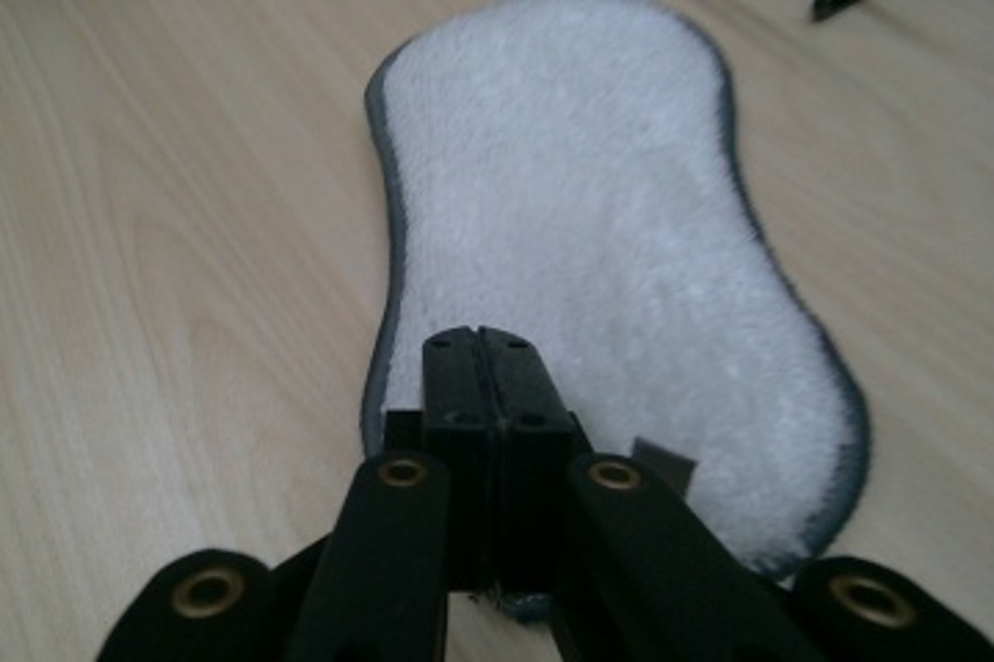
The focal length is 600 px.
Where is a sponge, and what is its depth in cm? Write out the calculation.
Location: (578, 241)
Edge pixels: (390, 282), (793, 289)
Size in the image = √((793 − 390)² + (289 − 282)²) = 403 px
Real size ≈ 8.8 cm
Depth = focal length × real size ÷ size in the image = 600 × 8.8 ÷ 403 = 13.1 cm
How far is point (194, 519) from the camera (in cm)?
13.3
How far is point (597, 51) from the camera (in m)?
0.163
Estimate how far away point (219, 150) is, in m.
0.184
